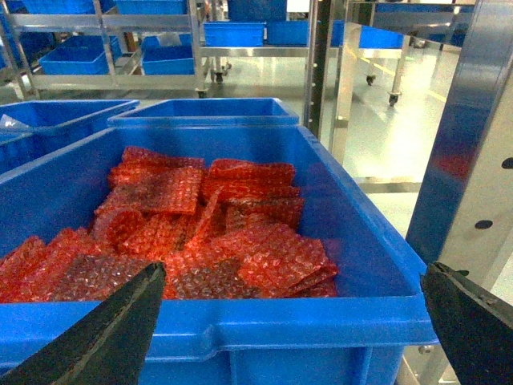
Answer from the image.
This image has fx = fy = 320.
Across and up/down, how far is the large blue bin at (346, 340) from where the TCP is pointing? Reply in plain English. I'd say 0.028 m to the right and 0.055 m down.
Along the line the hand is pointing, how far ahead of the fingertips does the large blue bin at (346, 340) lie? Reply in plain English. About 0.017 m along the axis.
